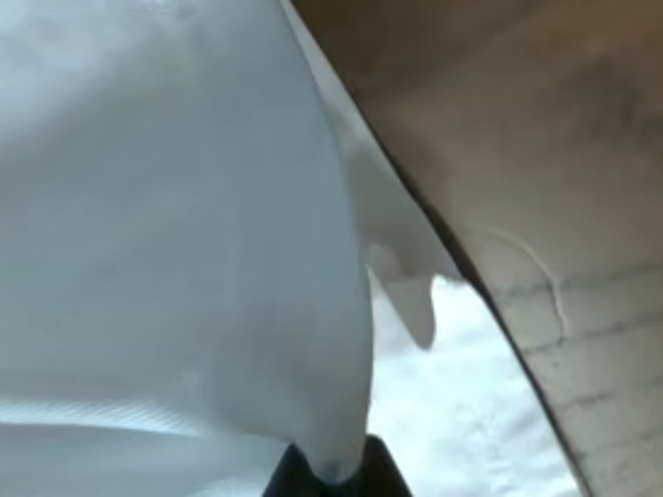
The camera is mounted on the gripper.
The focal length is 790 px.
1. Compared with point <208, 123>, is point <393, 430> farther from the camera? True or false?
true
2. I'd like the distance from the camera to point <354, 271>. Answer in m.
0.177
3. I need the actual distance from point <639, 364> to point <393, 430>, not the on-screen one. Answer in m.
0.061
